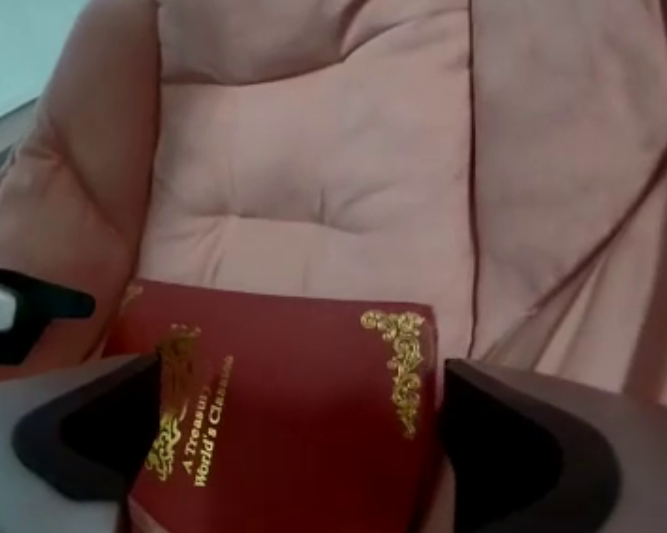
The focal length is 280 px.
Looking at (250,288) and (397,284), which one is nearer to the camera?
(397,284)

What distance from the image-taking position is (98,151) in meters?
0.243

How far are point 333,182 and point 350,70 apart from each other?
8.9 centimetres

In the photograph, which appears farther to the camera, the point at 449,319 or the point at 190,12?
the point at 190,12

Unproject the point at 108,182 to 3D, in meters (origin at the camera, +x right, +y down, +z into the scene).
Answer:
(-0.259, -0.090, 0.259)

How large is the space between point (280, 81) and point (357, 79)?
0.283 feet

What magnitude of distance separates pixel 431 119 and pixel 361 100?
0.055 meters

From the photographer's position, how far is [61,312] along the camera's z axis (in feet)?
0.620

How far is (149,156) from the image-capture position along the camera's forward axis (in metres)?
0.275

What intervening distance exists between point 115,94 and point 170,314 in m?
0.268

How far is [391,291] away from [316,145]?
0.398 feet

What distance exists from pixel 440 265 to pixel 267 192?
0.158 m

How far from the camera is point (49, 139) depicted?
8.30 inches

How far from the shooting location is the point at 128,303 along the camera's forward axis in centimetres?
21.2

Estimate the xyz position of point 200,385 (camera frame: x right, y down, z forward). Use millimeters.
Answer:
(-80, 76, 161)

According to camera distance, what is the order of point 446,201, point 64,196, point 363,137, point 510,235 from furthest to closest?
1. point 64,196
2. point 363,137
3. point 446,201
4. point 510,235

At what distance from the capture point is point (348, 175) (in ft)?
0.629

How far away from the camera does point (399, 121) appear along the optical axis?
0.164 meters

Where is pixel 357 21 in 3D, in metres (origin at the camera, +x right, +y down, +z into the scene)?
(0.023, -0.182, 0.167)

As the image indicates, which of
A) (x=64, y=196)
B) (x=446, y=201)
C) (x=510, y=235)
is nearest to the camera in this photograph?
(x=510, y=235)

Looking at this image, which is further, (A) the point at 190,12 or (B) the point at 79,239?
(B) the point at 79,239

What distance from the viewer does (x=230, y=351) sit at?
16.5 cm

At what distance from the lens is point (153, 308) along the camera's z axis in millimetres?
200
